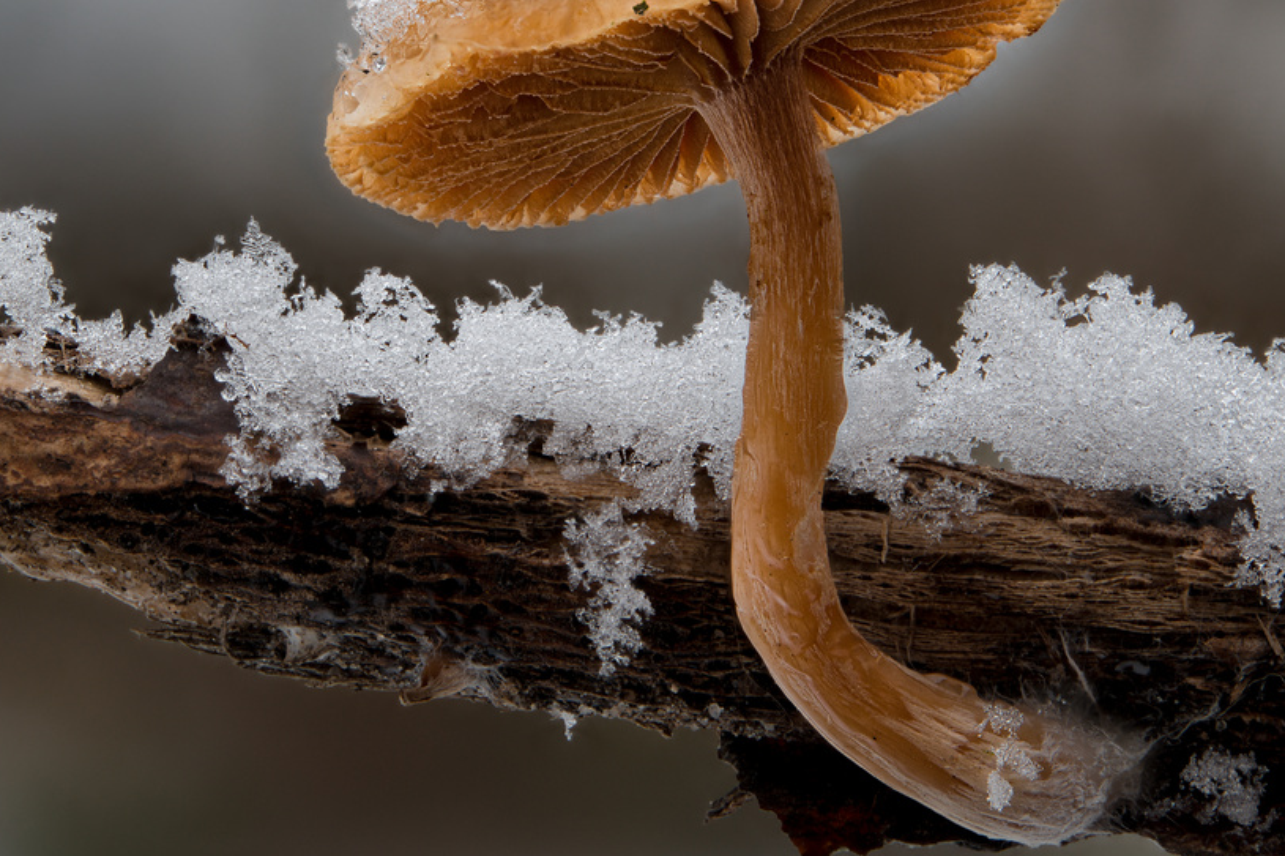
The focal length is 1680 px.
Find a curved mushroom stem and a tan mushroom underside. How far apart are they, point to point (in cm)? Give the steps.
Curved mushroom stem: at (790, 549), depth ~ 4.4 cm
Tan mushroom underside: at (697, 30), depth ~ 4.2 cm
Gap across the image ~ 1.4 cm
Depth gap = 4.4 - 4.2 = 0.2 cm
Total distance = sqrt(gap across the image**2 + depth gap**2) = sqrt(1.4**2 + 0.2**2) = 1.4 cm
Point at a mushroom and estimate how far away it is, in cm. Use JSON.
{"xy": [697, 60], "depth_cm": 4.4}
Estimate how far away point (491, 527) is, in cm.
4.8
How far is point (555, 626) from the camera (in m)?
0.049
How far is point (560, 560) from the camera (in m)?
0.048
